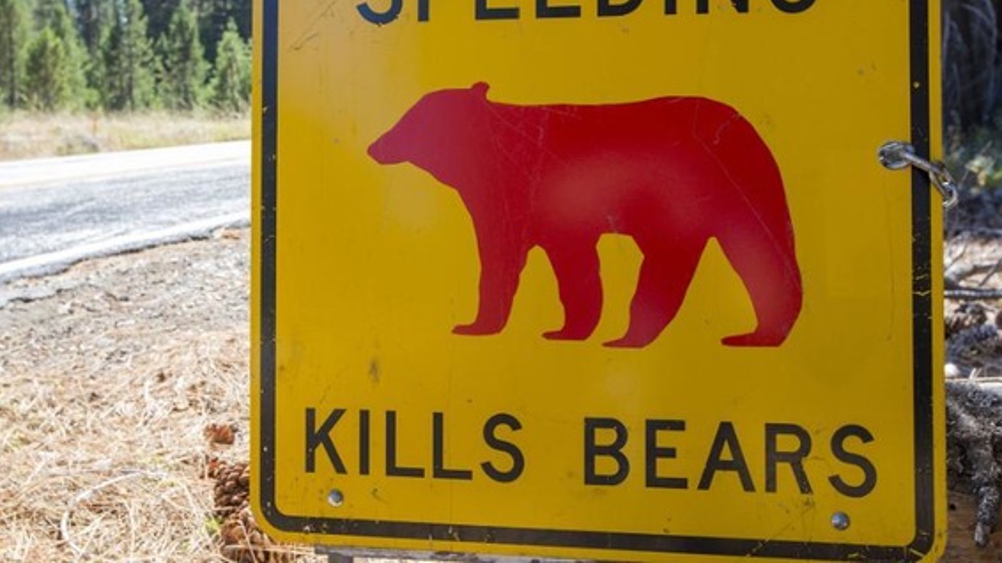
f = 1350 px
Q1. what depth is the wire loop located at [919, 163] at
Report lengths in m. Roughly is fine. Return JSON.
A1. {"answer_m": 1.16}

